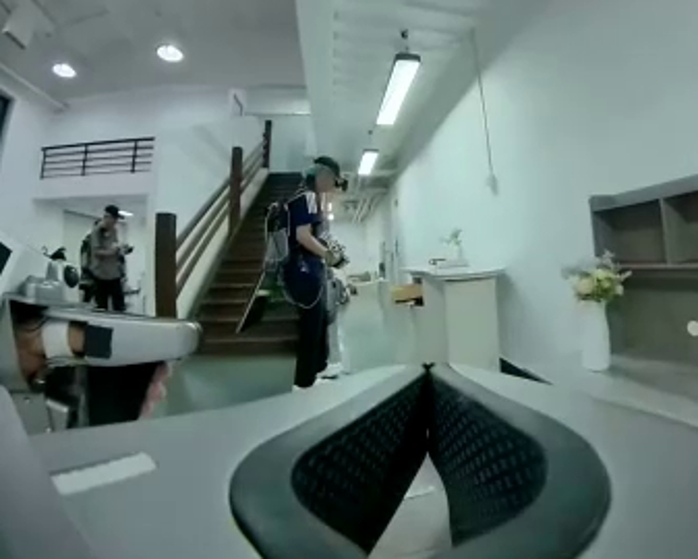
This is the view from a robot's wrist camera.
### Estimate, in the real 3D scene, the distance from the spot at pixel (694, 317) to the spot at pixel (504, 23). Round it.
198 cm.

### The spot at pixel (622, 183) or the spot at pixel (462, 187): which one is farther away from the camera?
The spot at pixel (462, 187).

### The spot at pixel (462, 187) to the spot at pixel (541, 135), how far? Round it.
101 cm.

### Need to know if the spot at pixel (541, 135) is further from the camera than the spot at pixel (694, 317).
Yes.

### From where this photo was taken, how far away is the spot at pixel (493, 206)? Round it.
189 cm.

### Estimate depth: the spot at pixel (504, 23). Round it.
141 cm.

